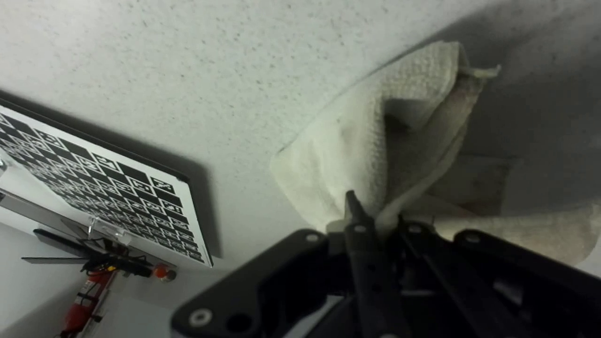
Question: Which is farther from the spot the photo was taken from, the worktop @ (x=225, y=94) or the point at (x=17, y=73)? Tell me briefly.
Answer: The point at (x=17, y=73) is further away.

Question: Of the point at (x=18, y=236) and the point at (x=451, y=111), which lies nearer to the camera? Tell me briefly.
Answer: The point at (x=451, y=111) is nearer the lens.

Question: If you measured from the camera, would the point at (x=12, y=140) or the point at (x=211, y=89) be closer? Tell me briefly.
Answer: That would be the point at (x=211, y=89).

